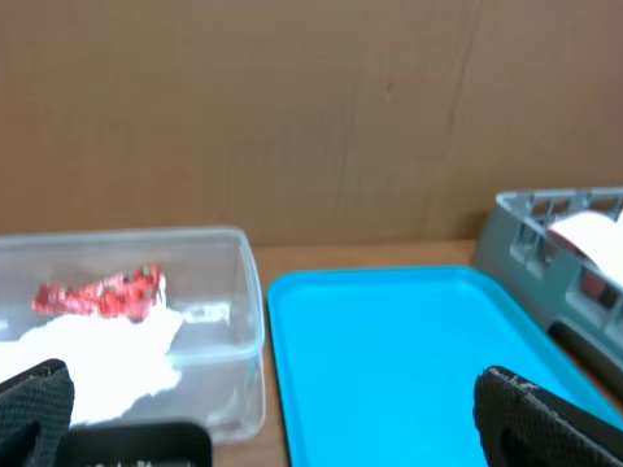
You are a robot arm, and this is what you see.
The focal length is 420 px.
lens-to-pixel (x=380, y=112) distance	57 cm.
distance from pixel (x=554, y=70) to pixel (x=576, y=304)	32 cm.
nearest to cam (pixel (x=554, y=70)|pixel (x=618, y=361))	Pixel (x=618, y=361).
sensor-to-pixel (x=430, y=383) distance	44 cm.
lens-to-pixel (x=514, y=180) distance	67 cm.
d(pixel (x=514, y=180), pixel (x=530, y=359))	30 cm.
